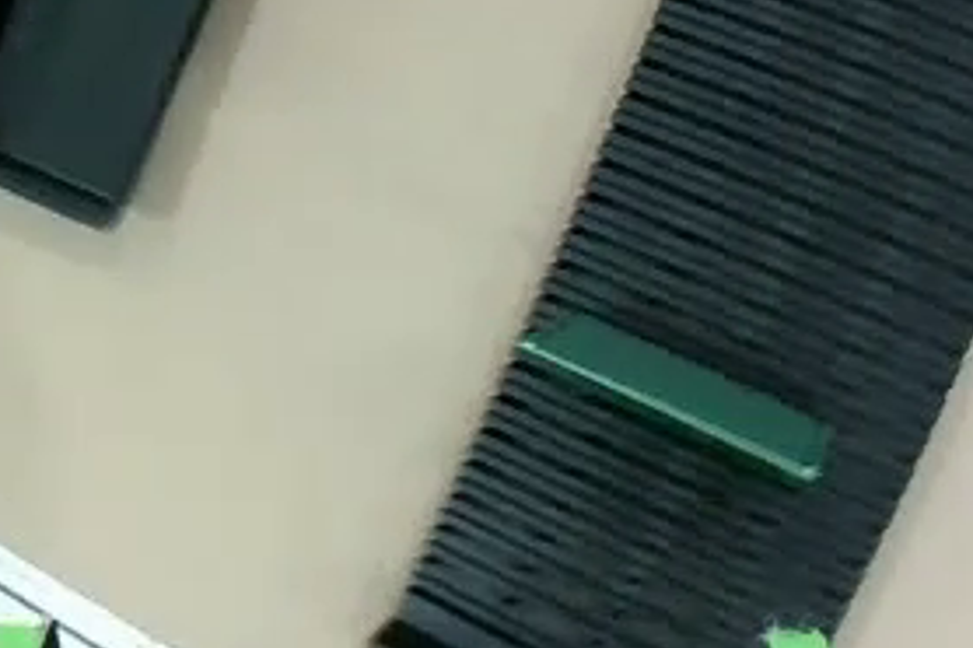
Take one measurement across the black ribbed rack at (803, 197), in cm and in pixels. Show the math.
Real span ≈ 17.5 cm
Edges: (579, 207), (956, 366)
Span in pixels = √((956 - 579)² + (366 - 207)²) = 409 px
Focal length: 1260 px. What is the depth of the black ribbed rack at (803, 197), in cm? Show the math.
Distance = focal length × real span / span in pixels = 1260 × 17.5 / 409 = 53.9 cm
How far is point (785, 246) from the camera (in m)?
0.508
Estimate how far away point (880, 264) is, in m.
0.495
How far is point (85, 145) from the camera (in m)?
0.639
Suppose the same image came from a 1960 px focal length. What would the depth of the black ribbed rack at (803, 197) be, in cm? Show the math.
Distance = focal length × real span / span in pixels = 1960 × 17.5 / 409 = 83.9 cm
